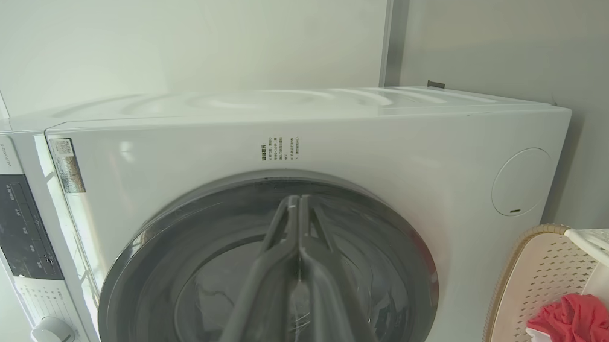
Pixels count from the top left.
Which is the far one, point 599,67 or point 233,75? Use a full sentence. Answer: From the camera's viewpoint, the farther of point 599,67 and point 233,75 is point 233,75.
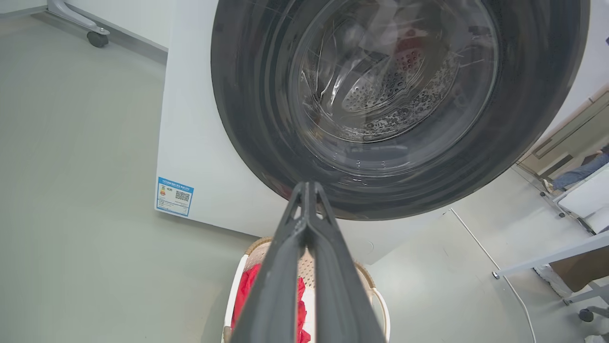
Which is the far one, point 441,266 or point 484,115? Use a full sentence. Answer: From the camera's viewpoint, the farther of point 441,266 and point 484,115 is point 441,266.
